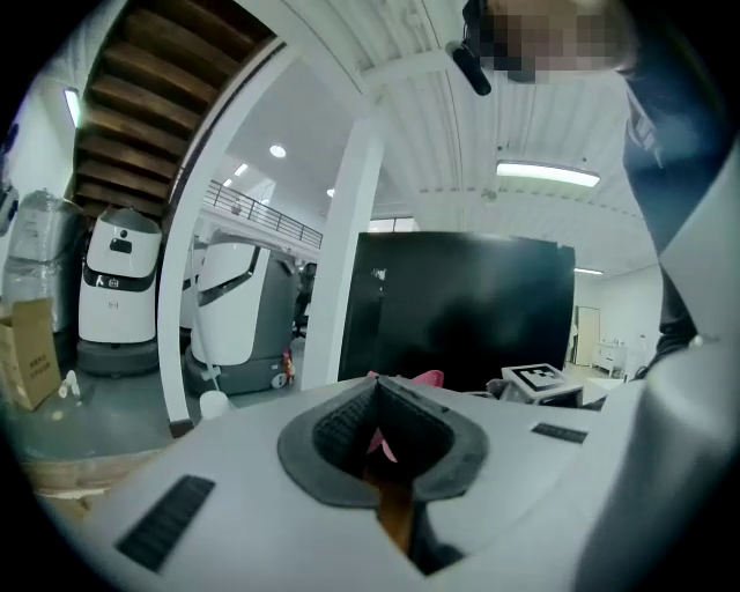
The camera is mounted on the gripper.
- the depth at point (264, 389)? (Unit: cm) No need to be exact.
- Approximately 110 cm.
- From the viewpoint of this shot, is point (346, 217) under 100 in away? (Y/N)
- Y
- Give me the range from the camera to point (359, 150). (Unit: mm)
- About 1213 mm.
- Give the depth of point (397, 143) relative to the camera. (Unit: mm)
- 1603 mm or so.
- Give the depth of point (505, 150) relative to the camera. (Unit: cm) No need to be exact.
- Approximately 139 cm.
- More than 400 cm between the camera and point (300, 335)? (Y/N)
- N
